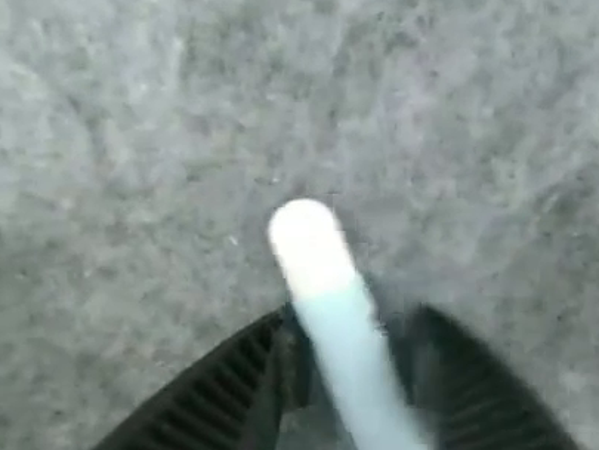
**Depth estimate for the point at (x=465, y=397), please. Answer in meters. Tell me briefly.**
Looks like 0.100 metres.

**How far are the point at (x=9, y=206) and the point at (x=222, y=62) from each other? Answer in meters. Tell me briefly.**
About 0.040 metres, straight-line.

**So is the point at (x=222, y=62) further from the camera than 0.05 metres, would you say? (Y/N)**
Y

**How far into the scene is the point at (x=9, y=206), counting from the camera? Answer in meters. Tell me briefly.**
Roughly 0.111 metres from the viewpoint.

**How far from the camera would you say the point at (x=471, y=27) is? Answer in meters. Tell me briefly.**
Close to 0.110 metres.

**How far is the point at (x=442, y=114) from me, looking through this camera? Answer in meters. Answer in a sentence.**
The point at (x=442, y=114) sits about 0.112 metres away.

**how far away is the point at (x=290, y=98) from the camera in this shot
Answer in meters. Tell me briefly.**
Roughly 0.110 metres from the viewpoint.

